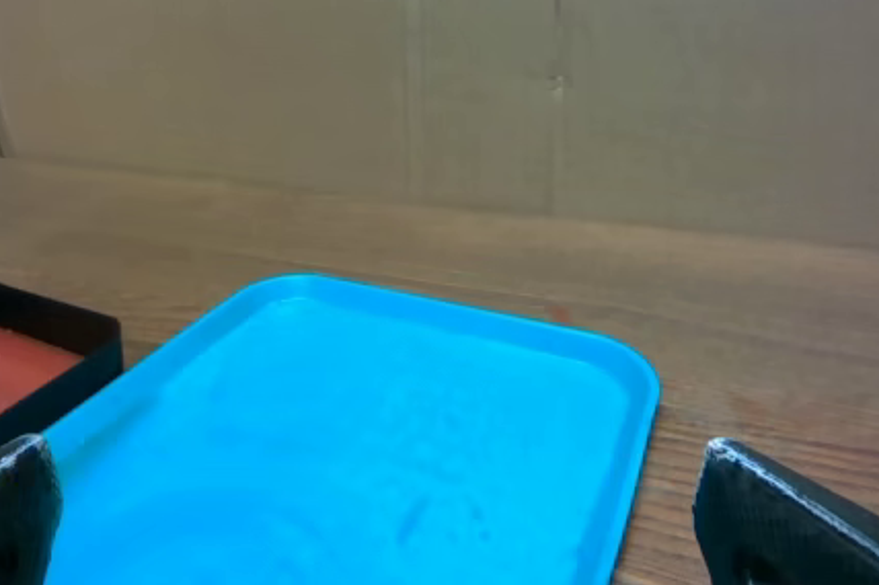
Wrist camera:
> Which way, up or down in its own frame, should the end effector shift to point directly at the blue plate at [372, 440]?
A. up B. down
B.
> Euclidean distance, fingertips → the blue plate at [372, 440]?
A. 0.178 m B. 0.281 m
B.
